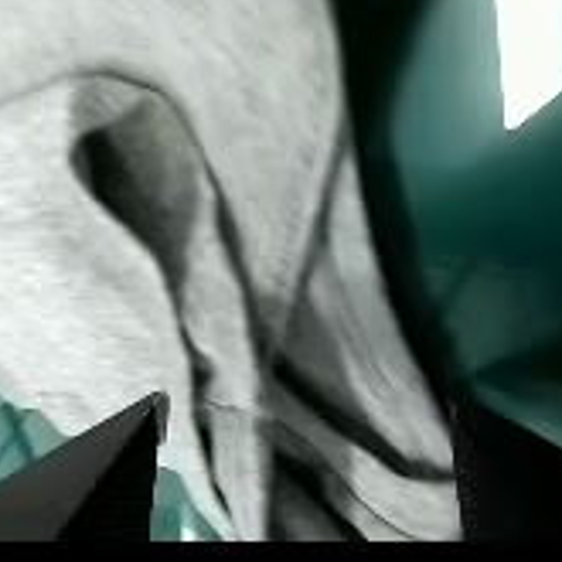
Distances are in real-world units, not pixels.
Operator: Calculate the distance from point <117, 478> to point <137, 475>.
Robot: 0.5 inches.
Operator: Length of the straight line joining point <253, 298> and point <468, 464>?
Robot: 2.5 inches.
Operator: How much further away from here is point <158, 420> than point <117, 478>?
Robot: 0.9 inches.
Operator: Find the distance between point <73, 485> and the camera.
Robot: 4.7 inches.
